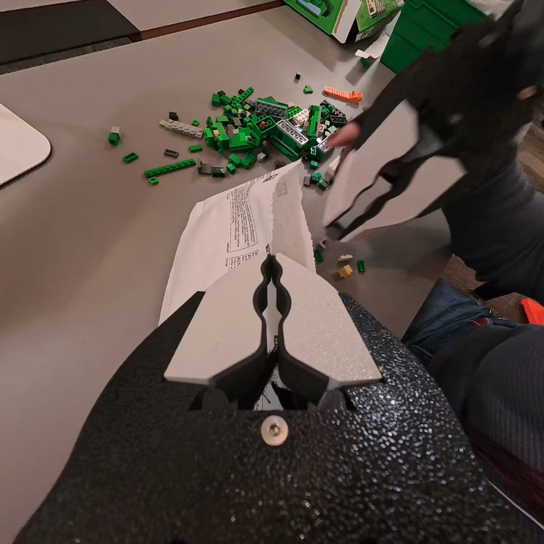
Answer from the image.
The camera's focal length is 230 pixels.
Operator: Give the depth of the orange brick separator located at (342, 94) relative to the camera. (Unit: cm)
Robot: 42.1 centimeters
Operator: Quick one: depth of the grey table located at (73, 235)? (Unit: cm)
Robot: 23.6 centimeters
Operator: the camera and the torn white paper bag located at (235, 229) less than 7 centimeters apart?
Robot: No
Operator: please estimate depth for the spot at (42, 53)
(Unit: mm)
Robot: 310 millimeters
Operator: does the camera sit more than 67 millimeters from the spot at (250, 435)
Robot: No
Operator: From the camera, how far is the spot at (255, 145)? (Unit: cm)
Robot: 31.4 centimeters
